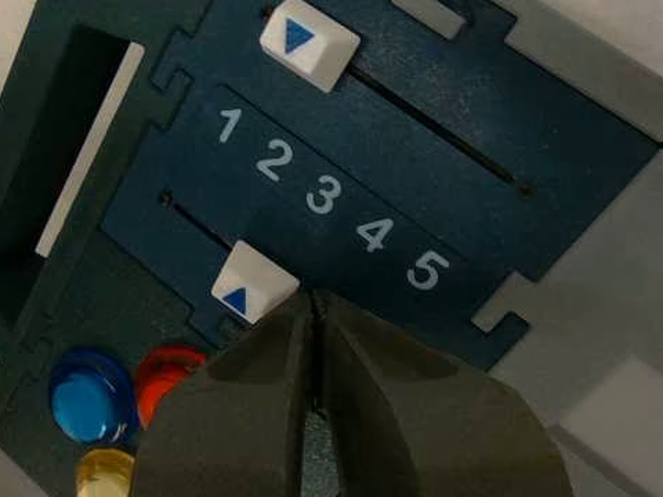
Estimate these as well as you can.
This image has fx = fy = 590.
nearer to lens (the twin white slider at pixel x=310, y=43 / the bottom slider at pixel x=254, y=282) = twin white slider
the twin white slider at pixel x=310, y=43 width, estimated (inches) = 0.8
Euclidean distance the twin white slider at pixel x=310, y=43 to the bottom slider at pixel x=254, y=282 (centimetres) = 5.9
